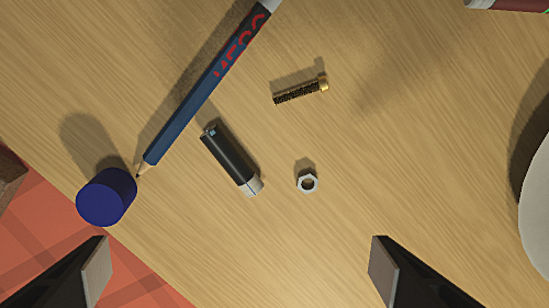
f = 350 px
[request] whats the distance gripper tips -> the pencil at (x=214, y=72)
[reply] The gap from the gripper tips to the pencil at (x=214, y=72) is around 111 millimeters.
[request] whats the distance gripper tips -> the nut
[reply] The gap from the gripper tips to the nut is around 112 millimeters.
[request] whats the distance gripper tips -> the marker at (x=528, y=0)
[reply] The gap from the gripper tips to the marker at (x=528, y=0) is around 195 millimeters.
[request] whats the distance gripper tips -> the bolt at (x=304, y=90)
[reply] The gap from the gripper tips to the bolt at (x=304, y=90) is around 113 millimeters.
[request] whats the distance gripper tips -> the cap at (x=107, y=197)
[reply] The gap from the gripper tips to the cap at (x=107, y=197) is around 115 millimeters.
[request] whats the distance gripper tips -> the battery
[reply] The gap from the gripper tips to the battery is around 91 millimeters.
